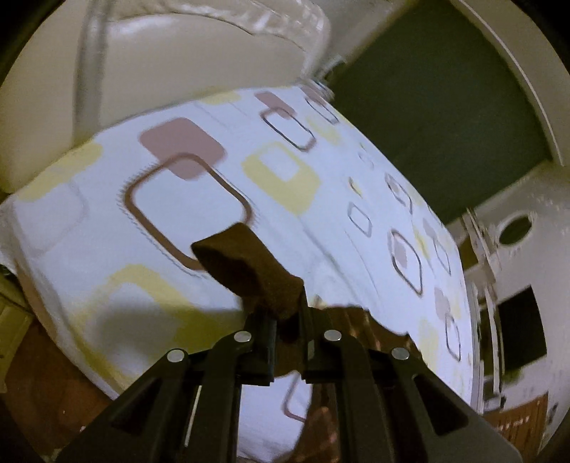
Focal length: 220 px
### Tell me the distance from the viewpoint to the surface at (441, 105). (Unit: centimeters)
177 centimeters

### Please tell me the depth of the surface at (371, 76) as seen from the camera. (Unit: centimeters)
195 centimeters

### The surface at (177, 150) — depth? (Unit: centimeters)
41 centimeters

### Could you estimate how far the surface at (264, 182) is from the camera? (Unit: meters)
0.52 meters

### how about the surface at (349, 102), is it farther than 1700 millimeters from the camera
yes

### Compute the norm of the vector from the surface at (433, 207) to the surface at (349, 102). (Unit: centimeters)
185 centimeters

